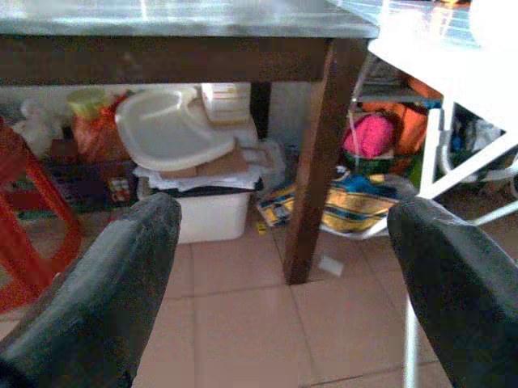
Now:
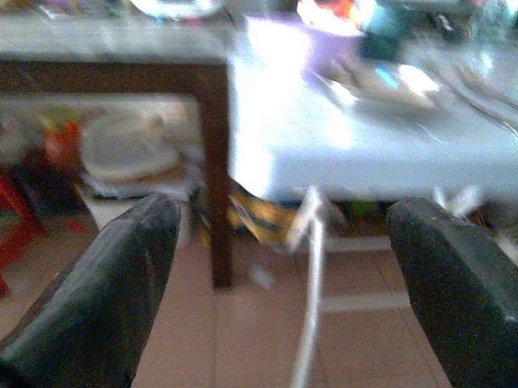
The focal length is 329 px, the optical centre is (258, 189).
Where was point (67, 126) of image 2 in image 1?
[99, 110]
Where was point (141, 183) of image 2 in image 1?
[198, 174]
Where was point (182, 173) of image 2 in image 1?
[241, 160]
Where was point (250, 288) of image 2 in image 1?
[321, 277]
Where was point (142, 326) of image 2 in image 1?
on the gripper
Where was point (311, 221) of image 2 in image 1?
hidden
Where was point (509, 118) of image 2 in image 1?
out of view
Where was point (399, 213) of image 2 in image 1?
on the gripper
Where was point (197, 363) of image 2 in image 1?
[290, 362]
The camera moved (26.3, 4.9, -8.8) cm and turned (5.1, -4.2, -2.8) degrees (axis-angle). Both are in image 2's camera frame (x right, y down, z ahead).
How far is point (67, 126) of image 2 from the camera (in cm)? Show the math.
Match in image 1: (99, 110)
Lens distortion: small
Without the rotation = (99, 110) rotated by (-5.1, 4.2, 2.8) degrees = (133, 136)
Parallax in x = 133 - 67 = 66 px
Pixels from centre = 133 - 258 = -125 px
Depth = (focal length * move right - pixels from centre * move ahead) / parallax = (329 * 26.3 - (-125) * (-8.8)) / 66 = (8652.7 - 1100) / 66 = 7552.7 / 66 = 114.4 cm
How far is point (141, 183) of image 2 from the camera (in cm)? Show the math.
Match in image 1: (198, 174)
Lens distortion: small
Without the rotation = (198, 174) rotated by (-5.1, 4.2, 2.8) degrees = (223, 201)
Parallax in x = 223 - 141 = 82 px
Pixels from centre = 223 - 258 = -35 px
Depth = (focal length * move right - pixels from centre * move ahead) / parallax = (329 * 26.3 - (-35) * (-8.8)) / 82 = (8652.7 - 308) / 82 = 8344.7 / 82 = 101.8 cm
